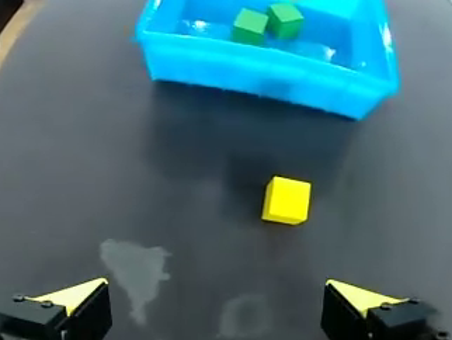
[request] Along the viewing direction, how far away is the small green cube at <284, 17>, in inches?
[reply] 10.6 inches
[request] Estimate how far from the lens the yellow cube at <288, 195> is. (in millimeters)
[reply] 224 millimeters
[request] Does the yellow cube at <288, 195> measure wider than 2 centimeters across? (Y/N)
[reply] Y
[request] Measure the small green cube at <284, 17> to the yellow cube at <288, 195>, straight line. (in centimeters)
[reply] 18.6 centimeters
